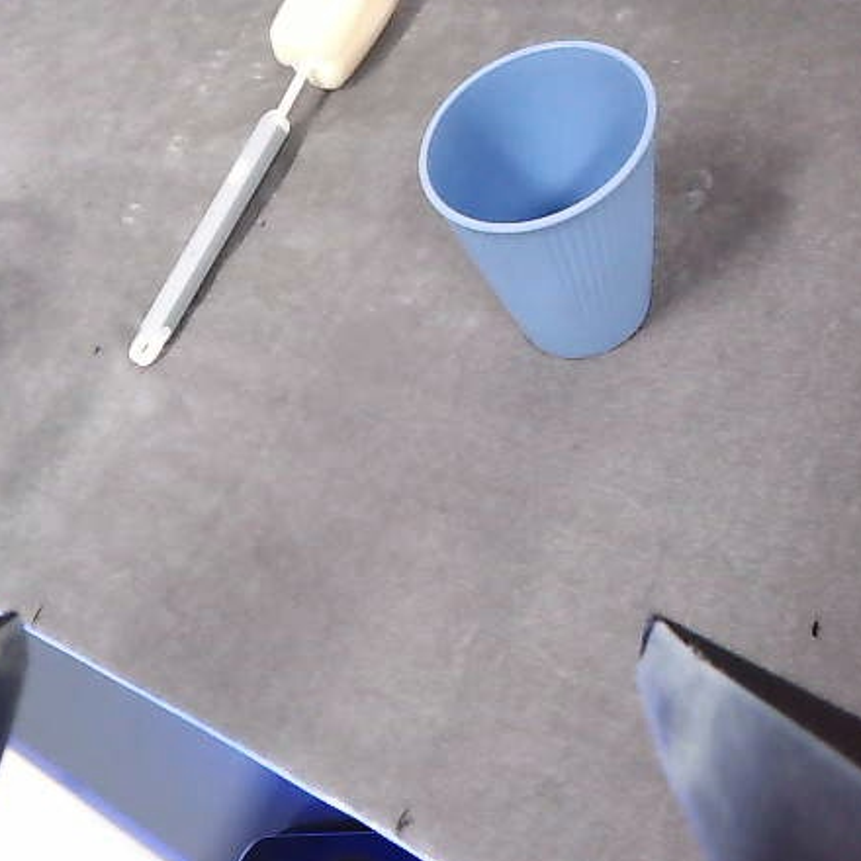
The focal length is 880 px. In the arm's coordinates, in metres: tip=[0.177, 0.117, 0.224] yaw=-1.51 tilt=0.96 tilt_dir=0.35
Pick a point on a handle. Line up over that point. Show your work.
Handle: at (269, 135)
Spot straight below the gripper: (561, 837)
Gap right in the image: about -0.119 m
Gap up in the image: about 0.380 m
Image right, in the arm's axes = (cos(yaw), sin(yaw)) = (cos(-1.51), sin(-1.51)) = (0.061, -0.998)
Image up, in the arm's axes = (-sin(yaw), cos(yaw)) = (0.998, 0.061)
Move = gap right * image right + gap up * image up = -0.119 * (0.061, -0.998) + 0.380 * (0.998, 0.061) = (0.372, 0.142) m
Target = tip + move = (0.177, 0.117) + (0.372, 0.142) = (0.549, 0.259) m
Distance to move = sqrt(0.372^2 + 0.142^2) = 0.398 m
Lined up before the move (within 0.02 m)? 0.398 >= 0.02, so no
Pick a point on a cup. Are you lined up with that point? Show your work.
Cup: at (539, 149)
Spot straight below the gripper: (561, 837)
Gap right in the image: about 0.032 m (measured in the arm's xy plane; from this camera angle, the point appears left of the landing spot)
Gap up in the image: about 0.248 m
Image right, in the arm's axes = (cos(yaw), sin(yaw)) = (cos(-1.51), sin(-1.51)) = (0.061, -0.998)
Image up, in the arm's axes = (-sin(yaw), cos(yaw)) = (0.998, 0.061)
Move = gap right * image right + gap up * image up = 0.032 * (0.061, -0.998) + 0.248 * (0.998, 0.061) = (0.249, -0.017) m
Target = tip + move = (0.177, 0.117) + (0.249, -0.017) = (0.426, 0.100) m
Distance to move = sqrt(0.249^2 + (-0.017)^2) = 0.250 m
Lined up (within 0.02 m)? 0.250 >= 0.02, so no
